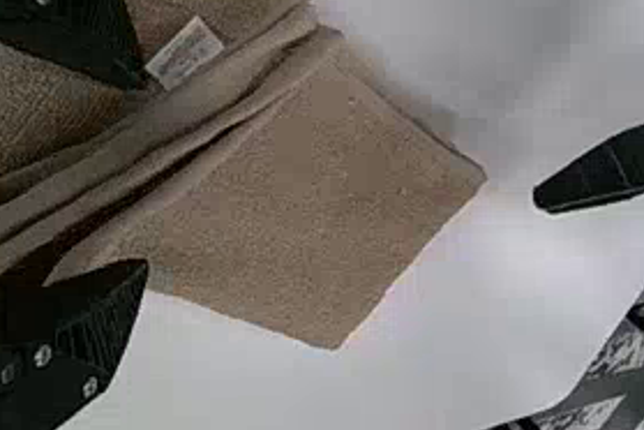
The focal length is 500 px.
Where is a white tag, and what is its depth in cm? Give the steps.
Pixel: (185, 52)
Endpoints: (156, 80), (211, 31)
Apparent size = √((211 − 156)² + (80 − 31)²) = 74 px
True size ≈ 3.5 cm
Distance from the camera = focal length × true size ÷ apparent size = 500 × 3.5 ÷ 74 = 23.6 cm
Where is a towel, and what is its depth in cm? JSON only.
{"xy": [328, 197], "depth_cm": 31.3}
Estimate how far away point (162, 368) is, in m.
0.340
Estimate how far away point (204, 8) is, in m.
0.231
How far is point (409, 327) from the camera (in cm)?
45.5
